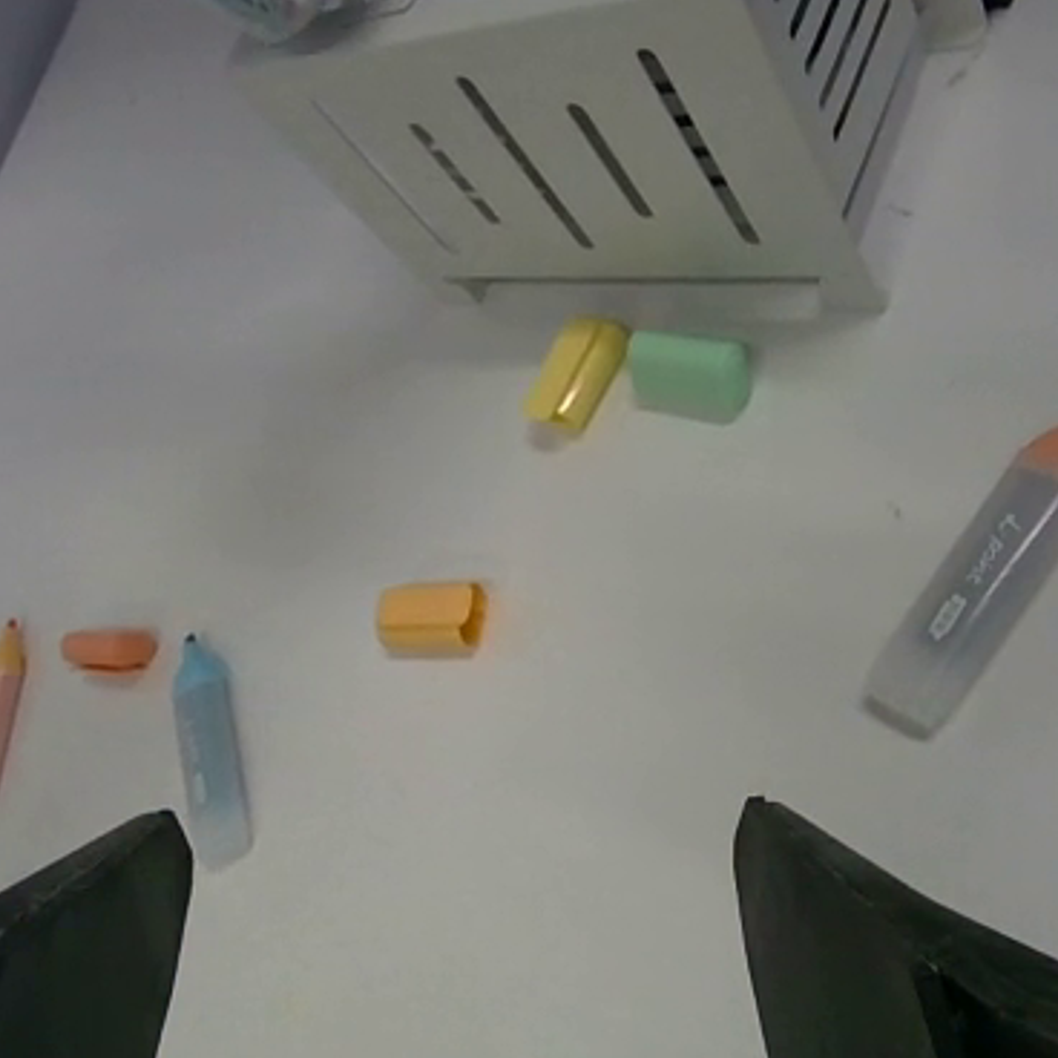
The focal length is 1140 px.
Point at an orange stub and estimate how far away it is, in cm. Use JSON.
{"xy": [429, 613], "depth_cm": 39.7}
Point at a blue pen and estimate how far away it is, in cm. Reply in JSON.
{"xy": [214, 746], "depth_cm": 44.3}
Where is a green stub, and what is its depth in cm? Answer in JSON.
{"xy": [691, 375], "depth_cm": 36.5}
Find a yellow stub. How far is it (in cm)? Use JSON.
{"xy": [573, 375], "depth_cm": 39.6}
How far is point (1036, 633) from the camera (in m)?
0.296
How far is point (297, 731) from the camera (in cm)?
43.5
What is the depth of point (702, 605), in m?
0.355
